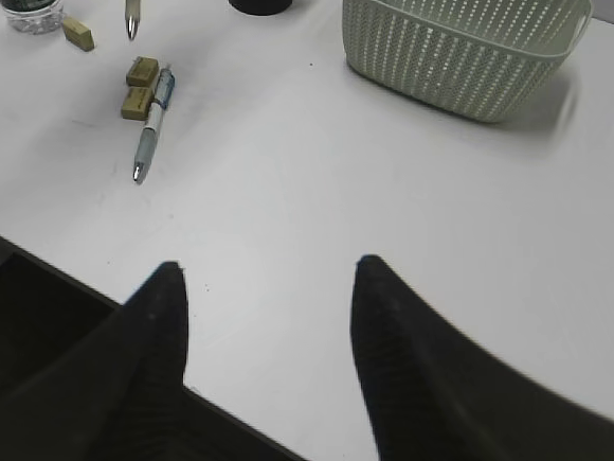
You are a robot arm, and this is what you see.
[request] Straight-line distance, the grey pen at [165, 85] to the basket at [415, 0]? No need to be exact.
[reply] Approx. 29 centimeters.
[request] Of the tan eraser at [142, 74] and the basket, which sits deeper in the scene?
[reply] The basket.
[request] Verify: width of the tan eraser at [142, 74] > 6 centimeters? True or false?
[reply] False.
